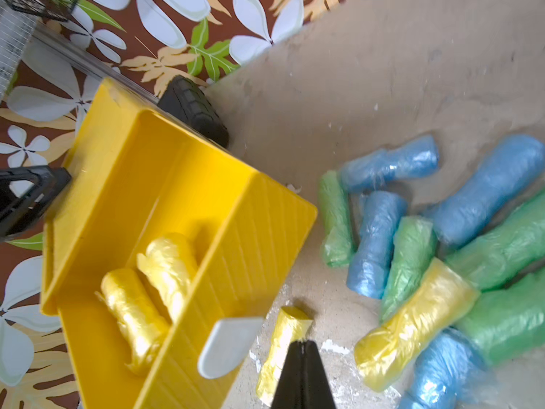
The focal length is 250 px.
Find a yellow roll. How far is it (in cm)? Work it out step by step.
Location: (444, 299)
Opposite edges: (363, 381), (459, 276)
Span in the image = sqrt((459 - 363)**2 + (381 - 276)**2) = 142 px
Real span ~ 10.5 cm
Depth = focal length * real span / span in the image = 250 * 10.5 / 142 = 18.5 cm
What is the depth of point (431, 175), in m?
0.270
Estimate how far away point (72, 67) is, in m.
0.654
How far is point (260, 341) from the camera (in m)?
0.347
